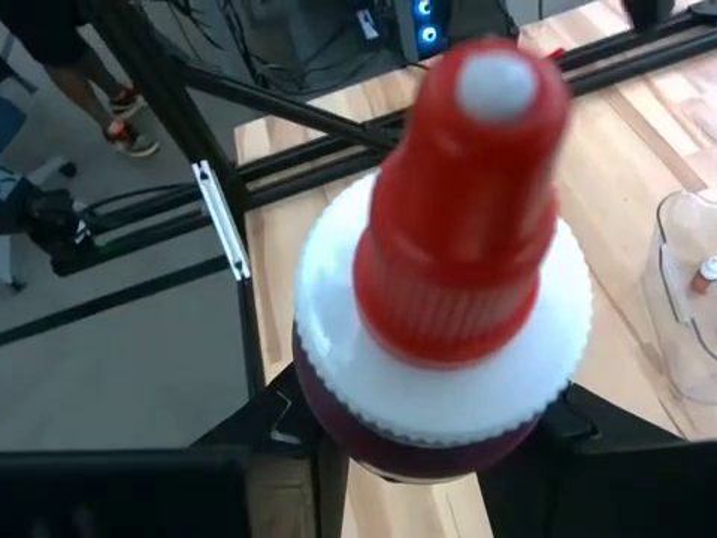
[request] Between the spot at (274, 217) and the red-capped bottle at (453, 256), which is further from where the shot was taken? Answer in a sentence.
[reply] Of the red-capped bottle at (453, 256) and the spot at (274, 217), the more distant from the viewpoint is the spot at (274, 217).
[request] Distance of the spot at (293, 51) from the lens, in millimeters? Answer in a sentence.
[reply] The distance from the camera to the spot at (293, 51) is 1957mm.
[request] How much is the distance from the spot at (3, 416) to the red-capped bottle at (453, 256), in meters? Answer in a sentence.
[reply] The Euclidean distance from the spot at (3, 416) to the red-capped bottle at (453, 256) measures 2.061m.
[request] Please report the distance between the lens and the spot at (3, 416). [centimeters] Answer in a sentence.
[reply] Seen from the camera, the spot at (3, 416) lies at a depth of 164.8cm.
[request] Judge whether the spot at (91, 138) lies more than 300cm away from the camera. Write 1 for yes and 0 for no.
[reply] 0
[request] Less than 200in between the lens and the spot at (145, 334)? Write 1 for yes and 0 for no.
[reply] 1
